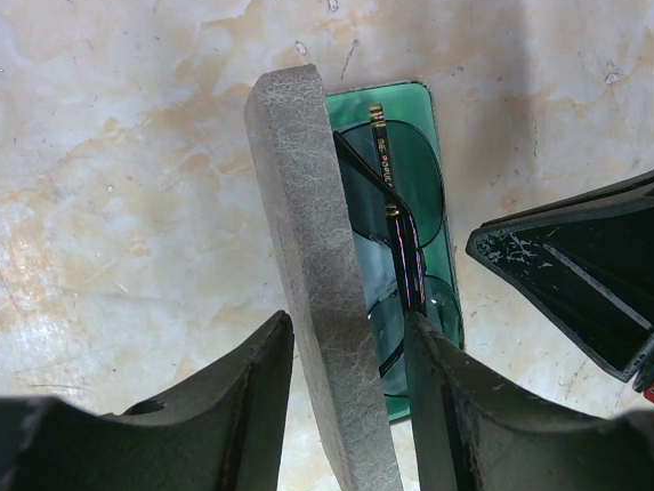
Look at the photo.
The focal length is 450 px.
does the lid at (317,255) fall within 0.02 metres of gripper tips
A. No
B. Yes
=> A
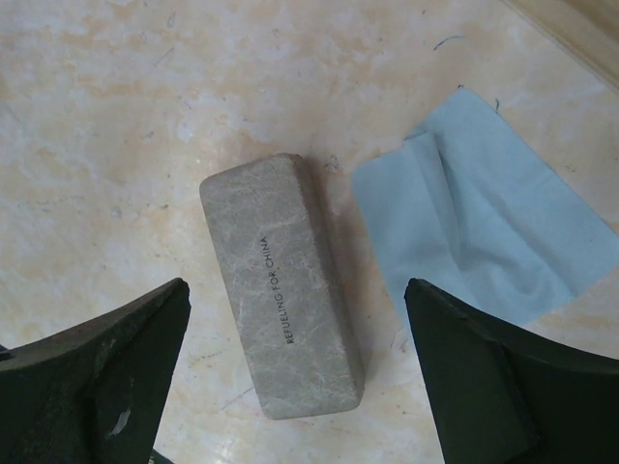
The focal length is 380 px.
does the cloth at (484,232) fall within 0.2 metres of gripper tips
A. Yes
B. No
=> A
